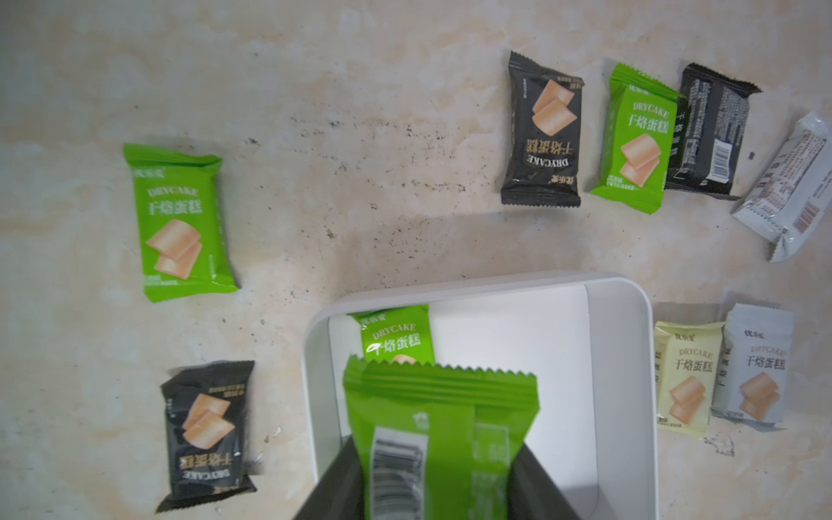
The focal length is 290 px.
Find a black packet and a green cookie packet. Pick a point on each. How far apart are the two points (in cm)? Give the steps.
Black packet: at (541, 176), depth ~ 26.3 cm
Green cookie packet: at (642, 100), depth ~ 26.7 cm
Gap in the image plane ~ 11.6 cm
Depth gap = 26.7 - 26.3 = 0.4 cm
Total distance = sqrt(gap in the image plane**2 + depth gap**2) = sqrt(11.6**2 + 0.4**2) = 11.6 cm
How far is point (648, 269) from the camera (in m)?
0.290
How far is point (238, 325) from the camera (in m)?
0.251
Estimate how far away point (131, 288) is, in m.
0.239
